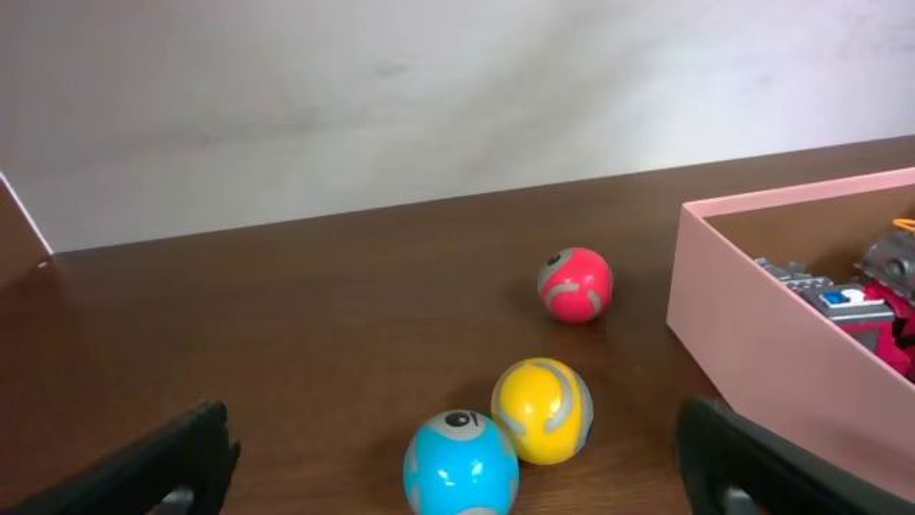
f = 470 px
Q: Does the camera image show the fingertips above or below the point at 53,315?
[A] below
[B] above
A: [A] below
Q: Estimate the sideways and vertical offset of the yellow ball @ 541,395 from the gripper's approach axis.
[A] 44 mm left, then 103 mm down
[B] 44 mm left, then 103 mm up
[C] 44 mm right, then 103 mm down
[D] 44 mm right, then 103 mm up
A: [C] 44 mm right, then 103 mm down
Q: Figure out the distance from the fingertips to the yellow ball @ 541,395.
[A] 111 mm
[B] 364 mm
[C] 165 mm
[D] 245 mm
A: [C] 165 mm
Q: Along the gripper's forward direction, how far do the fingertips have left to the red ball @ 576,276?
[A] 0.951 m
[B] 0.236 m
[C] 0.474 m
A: [B] 0.236 m
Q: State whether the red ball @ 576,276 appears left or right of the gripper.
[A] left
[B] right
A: [B] right
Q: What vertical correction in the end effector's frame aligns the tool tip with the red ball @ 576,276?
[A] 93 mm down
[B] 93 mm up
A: [A] 93 mm down
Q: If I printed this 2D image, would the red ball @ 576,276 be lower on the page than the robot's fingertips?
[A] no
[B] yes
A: [A] no
